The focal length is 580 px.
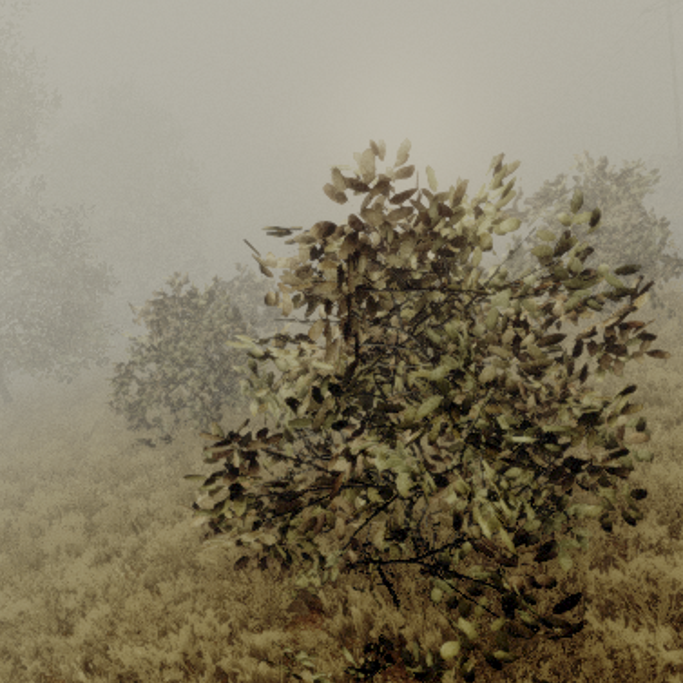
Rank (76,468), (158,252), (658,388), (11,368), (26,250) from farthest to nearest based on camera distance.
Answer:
(158,252), (11,368), (26,250), (76,468), (658,388)

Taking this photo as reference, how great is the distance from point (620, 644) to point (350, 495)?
2.05 m

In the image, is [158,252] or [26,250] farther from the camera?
[158,252]

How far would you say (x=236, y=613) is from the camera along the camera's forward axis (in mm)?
5466

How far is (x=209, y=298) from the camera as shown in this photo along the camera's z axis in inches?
515

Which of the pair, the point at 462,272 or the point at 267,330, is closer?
the point at 462,272

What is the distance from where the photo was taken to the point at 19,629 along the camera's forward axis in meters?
6.29

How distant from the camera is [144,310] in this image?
11901 mm

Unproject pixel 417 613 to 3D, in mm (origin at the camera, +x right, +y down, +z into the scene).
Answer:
(653, 2403, 4972)

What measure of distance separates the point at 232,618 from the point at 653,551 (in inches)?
151

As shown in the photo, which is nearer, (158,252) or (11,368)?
(11,368)

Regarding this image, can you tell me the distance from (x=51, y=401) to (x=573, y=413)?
2447 cm

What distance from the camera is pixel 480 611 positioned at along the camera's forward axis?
383 centimetres

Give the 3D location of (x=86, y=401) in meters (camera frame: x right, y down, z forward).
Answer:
(-9.82, 2.33, 21.22)

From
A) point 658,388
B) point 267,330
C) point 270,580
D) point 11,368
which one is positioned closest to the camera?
point 270,580

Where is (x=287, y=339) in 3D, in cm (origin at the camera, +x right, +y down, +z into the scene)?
(-54, 1, 551)

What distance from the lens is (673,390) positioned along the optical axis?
8.64m

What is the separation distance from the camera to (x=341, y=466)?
13.4 ft

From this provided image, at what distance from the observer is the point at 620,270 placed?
3782mm

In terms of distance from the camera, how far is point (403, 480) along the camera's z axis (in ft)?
10.9
